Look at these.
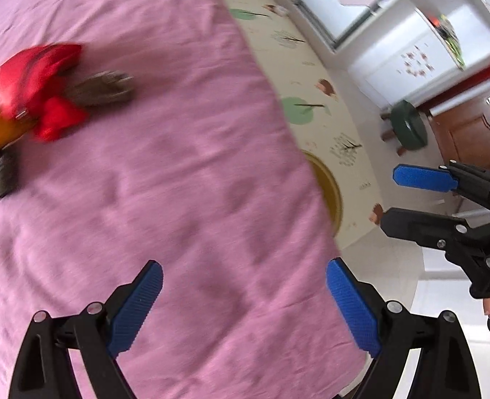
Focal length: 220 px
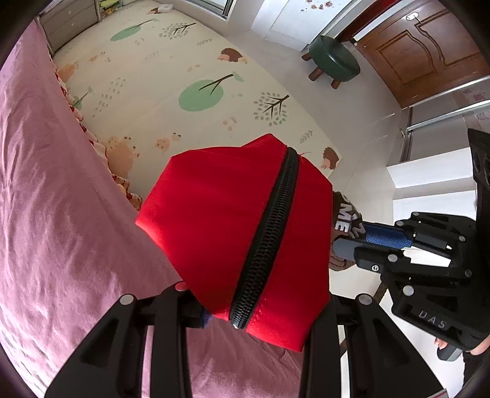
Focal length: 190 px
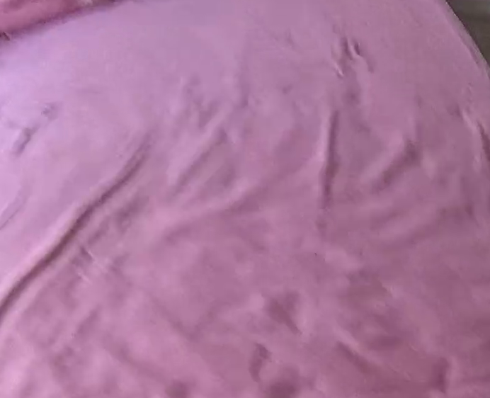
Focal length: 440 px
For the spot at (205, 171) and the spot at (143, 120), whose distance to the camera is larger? spot at (143, 120)
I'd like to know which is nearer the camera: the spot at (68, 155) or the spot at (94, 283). spot at (94, 283)
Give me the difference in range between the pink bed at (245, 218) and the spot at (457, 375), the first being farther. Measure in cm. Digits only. 19.5
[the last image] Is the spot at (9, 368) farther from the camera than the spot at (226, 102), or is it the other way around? spot at (226, 102)
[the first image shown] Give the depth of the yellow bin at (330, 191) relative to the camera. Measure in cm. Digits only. 63.3
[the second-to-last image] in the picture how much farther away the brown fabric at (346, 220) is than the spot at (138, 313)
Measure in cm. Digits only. 5.6
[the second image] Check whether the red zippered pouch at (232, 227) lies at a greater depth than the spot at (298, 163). no
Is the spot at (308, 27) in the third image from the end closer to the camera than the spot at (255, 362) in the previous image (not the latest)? no
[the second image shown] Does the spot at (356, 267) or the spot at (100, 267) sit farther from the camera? spot at (356, 267)
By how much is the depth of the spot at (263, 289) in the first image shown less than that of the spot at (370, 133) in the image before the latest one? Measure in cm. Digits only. 82.3
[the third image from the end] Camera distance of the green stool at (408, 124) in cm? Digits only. 100.1
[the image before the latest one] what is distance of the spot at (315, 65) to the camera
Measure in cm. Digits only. 95.1
